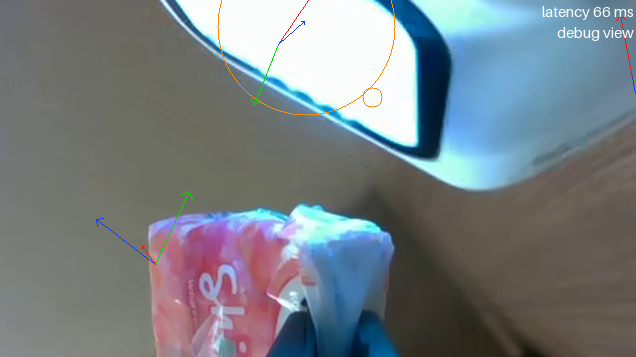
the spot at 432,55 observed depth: 80 mm
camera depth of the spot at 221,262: 112 mm
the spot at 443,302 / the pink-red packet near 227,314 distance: 843 mm
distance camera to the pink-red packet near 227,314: 111 mm
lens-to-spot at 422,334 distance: 901 mm
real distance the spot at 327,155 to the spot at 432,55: 443 mm
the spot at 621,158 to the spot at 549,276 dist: 194 mm
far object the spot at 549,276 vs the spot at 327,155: the spot at 327,155
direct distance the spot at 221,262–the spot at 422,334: 857 mm
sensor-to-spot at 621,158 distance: 169 mm
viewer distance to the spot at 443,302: 894 mm
